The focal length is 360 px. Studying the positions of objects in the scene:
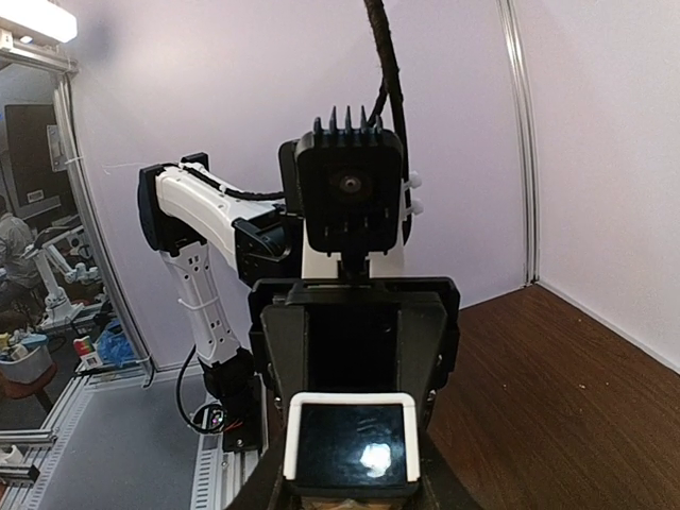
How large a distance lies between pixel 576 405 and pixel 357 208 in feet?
1.84

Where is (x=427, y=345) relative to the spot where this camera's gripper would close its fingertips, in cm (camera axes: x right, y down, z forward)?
(2.9, -2.0, 3.7)

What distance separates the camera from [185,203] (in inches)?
14.38

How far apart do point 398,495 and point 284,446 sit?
0.03 m

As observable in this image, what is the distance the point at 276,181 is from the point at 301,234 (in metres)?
0.47

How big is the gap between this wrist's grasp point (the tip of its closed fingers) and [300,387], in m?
0.03

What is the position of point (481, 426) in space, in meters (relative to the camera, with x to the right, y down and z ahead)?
(0.211, 0.268, 0.485)

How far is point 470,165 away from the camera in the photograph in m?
0.78

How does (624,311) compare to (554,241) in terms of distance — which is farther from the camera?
(554,241)

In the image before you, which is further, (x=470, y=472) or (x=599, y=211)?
(x=599, y=211)

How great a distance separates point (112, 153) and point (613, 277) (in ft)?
3.52

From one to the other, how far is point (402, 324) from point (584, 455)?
1.535 feet

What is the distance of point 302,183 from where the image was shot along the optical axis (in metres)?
0.12

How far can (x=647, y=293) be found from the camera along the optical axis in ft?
1.71

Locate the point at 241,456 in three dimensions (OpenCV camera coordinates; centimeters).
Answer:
(-16.8, 33.0, 50.5)

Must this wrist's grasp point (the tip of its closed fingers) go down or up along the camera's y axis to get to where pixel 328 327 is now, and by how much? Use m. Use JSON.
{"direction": "up", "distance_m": 0.022}

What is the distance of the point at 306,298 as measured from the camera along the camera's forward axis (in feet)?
0.51

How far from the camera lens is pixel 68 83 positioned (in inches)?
21.25

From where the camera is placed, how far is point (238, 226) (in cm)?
28.6

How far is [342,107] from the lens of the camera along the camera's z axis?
692 millimetres

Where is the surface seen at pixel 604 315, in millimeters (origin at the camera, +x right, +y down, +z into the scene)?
(581, 139, 657)

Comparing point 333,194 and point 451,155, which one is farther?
point 451,155

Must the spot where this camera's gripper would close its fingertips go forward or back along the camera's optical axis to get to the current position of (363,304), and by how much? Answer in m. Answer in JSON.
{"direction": "forward", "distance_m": 0.057}

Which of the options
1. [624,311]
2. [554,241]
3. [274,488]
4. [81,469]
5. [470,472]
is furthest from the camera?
[554,241]

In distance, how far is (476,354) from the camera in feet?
2.13

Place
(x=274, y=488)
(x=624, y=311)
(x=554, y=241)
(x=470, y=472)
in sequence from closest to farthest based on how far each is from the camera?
(x=274, y=488)
(x=470, y=472)
(x=624, y=311)
(x=554, y=241)

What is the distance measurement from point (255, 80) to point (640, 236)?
0.80m
